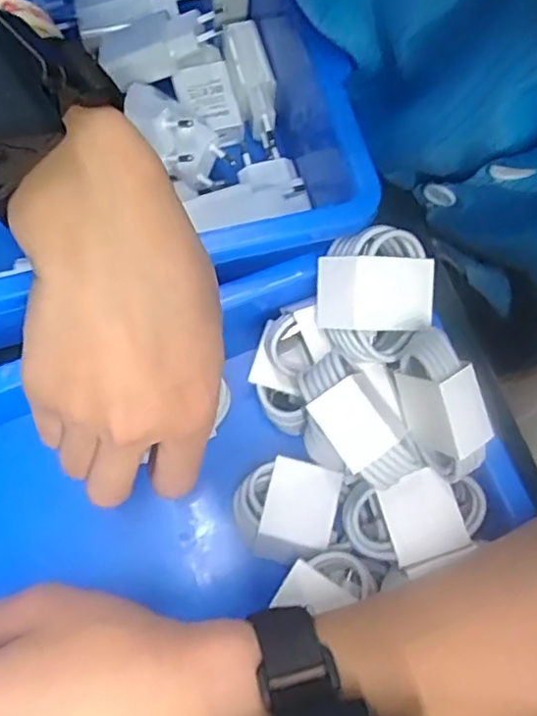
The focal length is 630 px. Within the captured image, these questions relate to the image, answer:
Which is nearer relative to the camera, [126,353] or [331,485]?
[126,353]

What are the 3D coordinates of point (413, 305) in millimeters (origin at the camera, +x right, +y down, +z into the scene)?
(69, -25, 295)

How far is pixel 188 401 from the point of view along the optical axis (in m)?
0.239

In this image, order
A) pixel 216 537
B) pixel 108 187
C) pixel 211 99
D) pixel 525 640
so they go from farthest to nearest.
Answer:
1. pixel 211 99
2. pixel 216 537
3. pixel 525 640
4. pixel 108 187

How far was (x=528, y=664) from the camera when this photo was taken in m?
0.229

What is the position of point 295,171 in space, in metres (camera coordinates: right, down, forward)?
(0.016, -0.113, 0.371)

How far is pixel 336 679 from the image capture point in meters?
0.224

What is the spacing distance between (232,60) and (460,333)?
0.226 metres

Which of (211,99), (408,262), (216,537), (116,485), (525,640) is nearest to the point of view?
(525,640)

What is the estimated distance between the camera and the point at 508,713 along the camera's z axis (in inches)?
9.09

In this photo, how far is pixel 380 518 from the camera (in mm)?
310

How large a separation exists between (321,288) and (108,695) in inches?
7.40

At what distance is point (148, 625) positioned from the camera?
0.799 ft

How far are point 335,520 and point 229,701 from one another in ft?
0.364

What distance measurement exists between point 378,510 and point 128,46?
0.986ft

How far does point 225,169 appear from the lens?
373mm

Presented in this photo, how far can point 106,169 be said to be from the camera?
209mm

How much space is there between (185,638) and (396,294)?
171 mm

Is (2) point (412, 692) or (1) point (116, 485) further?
(1) point (116, 485)

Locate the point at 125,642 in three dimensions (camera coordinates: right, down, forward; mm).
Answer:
(-52, 104, 236)

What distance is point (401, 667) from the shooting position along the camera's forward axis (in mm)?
231

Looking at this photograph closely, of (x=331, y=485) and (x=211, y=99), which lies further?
(x=211, y=99)

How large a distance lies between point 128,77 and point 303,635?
322 millimetres
